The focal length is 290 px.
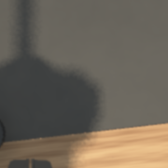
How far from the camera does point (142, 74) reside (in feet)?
0.892

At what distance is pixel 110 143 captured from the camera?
0.854 ft

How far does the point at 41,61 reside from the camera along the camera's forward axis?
0.861 ft

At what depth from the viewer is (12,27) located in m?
0.263

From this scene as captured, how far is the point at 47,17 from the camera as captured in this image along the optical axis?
268mm

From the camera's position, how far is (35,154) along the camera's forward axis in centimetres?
25.2

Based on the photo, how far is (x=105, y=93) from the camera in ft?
0.872

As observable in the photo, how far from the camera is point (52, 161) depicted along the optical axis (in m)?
0.253
